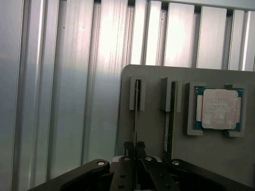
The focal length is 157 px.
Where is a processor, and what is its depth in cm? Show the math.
Position in the image: (220, 108)
Opposite edges: (195, 108), (240, 109)
Size in pixels = √((240 − 195)² + (109 − 108)²) = 45 px
Actual size ≈ 4.9 cm
Distance = focal length × actual size ÷ size in pixels = 157 × 4.9 ÷ 45 = 17.1 cm
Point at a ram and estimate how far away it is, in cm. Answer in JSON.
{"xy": [135, 118], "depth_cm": 15.4}
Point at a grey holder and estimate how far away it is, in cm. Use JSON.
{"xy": [155, 79], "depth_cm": 17.5}
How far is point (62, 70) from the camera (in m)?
0.18
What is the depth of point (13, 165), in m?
0.18
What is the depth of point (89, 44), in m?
0.18
